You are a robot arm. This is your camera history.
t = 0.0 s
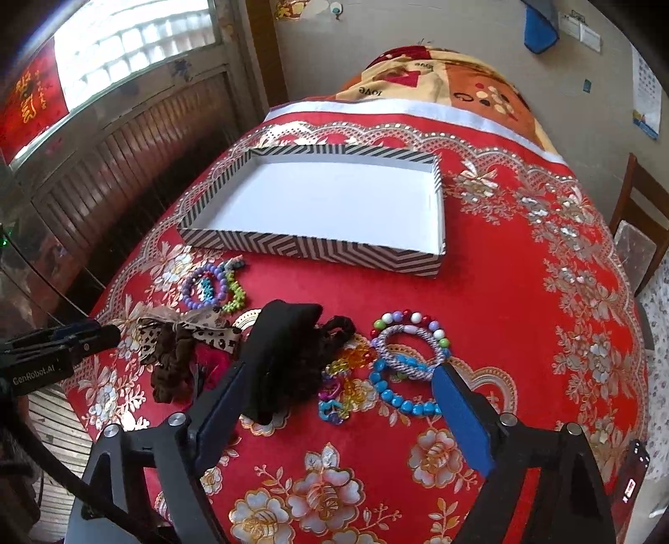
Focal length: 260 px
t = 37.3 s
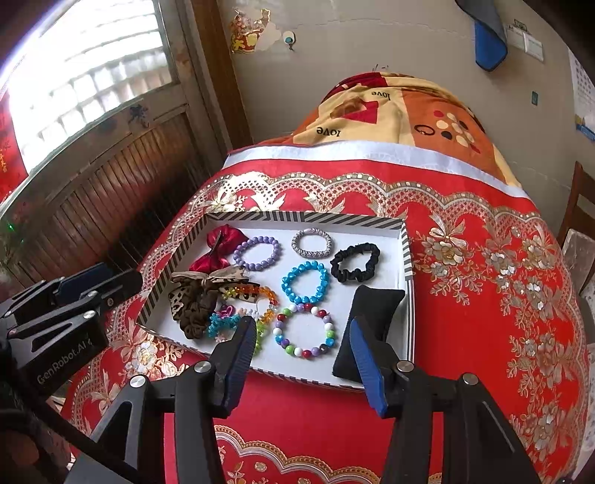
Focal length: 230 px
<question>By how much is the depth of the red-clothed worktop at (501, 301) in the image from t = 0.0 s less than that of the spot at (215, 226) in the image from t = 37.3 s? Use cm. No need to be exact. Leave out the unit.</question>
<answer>16</answer>
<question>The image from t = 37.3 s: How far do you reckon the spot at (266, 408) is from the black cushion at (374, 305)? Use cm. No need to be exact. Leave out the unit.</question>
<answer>15</answer>
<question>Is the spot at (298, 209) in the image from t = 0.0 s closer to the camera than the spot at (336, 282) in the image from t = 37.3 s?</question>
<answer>no</answer>
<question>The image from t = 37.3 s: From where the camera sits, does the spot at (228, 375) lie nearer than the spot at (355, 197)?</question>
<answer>yes</answer>
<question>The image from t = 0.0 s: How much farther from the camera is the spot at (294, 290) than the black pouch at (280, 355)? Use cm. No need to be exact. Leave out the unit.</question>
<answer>7</answer>
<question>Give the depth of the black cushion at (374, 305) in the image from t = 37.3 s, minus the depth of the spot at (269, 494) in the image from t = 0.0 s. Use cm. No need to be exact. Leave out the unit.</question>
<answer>7</answer>
